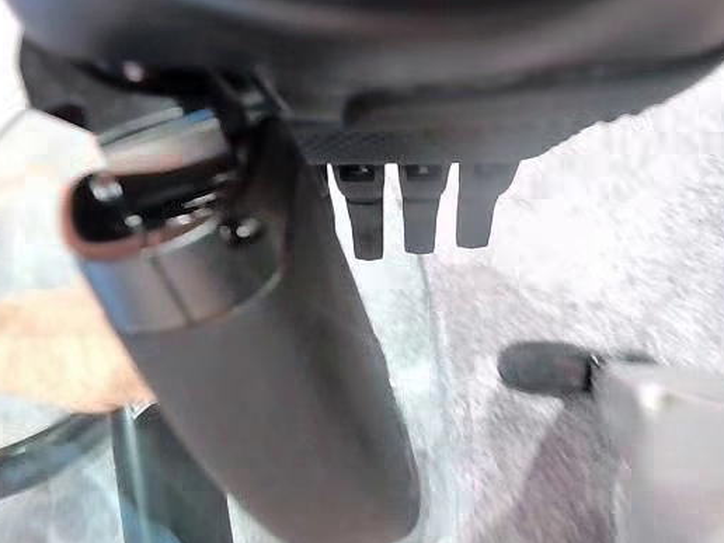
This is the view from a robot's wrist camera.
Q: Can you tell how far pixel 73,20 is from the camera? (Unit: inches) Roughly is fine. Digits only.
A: 2
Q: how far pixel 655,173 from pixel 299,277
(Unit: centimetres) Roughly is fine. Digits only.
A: 64
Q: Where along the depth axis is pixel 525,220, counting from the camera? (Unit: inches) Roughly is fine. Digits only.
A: 23
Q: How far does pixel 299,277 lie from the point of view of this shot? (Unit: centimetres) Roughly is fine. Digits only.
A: 6
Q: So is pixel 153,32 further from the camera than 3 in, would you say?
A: no
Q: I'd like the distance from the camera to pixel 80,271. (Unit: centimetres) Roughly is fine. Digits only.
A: 6
